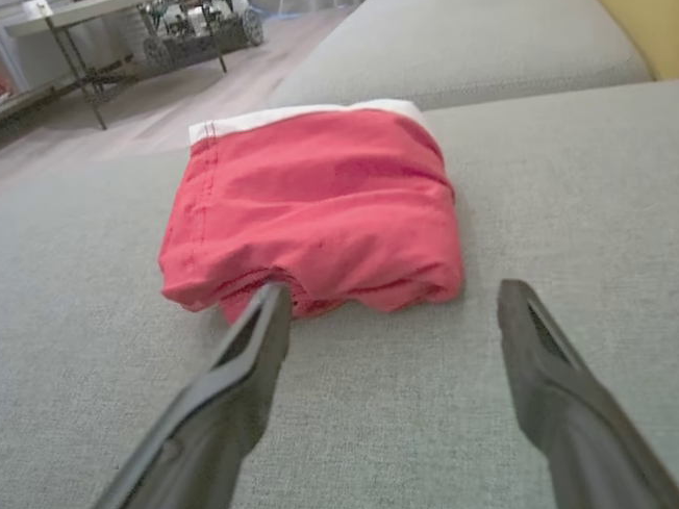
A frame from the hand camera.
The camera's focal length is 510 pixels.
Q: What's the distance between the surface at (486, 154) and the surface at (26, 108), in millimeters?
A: 3229 mm
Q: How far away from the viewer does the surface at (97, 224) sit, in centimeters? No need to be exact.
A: 44 cm
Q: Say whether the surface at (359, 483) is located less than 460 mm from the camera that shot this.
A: Yes
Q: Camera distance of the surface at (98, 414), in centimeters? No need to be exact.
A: 27 cm
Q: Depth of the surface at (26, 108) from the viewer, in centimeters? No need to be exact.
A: 292 cm
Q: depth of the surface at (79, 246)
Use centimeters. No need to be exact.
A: 41 cm
